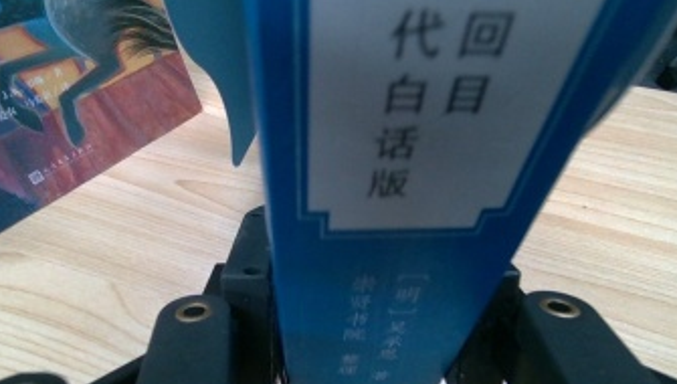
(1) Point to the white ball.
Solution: I'd need a view that shows the white ball, and this one doesn't.
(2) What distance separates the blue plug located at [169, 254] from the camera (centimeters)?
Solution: This photo doesn't show any blue plug.
(3) Where in the image do you see a red cover, and how far from the camera (in centimeters)?
Solution: [17, 91], 17.6 centimetres
